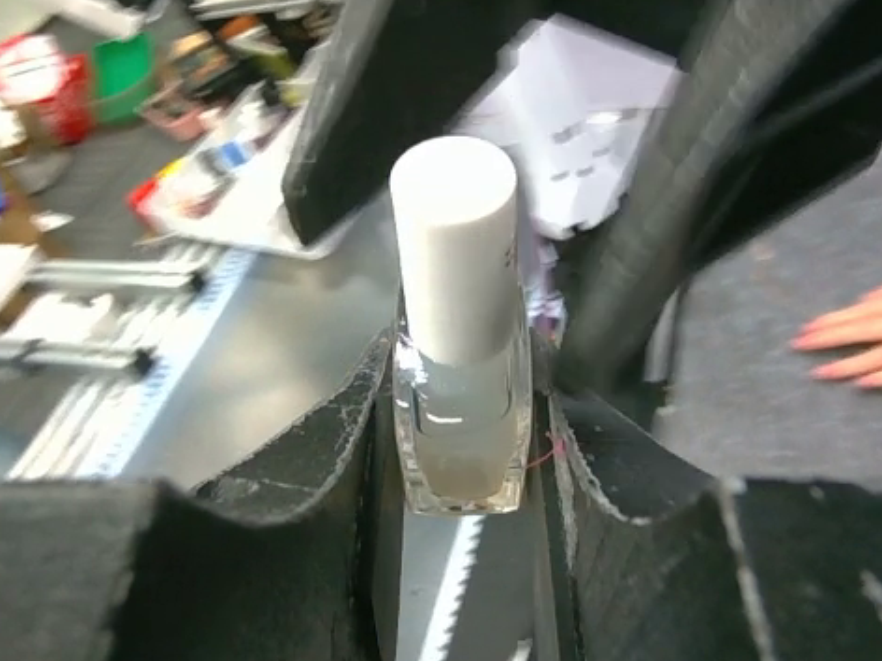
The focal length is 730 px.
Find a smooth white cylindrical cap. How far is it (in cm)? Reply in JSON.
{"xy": [453, 187], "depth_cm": 8.4}
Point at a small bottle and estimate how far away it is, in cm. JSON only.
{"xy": [462, 348], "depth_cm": 9.7}
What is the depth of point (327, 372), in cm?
67.9
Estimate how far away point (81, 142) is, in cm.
291.5
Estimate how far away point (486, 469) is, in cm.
10.9
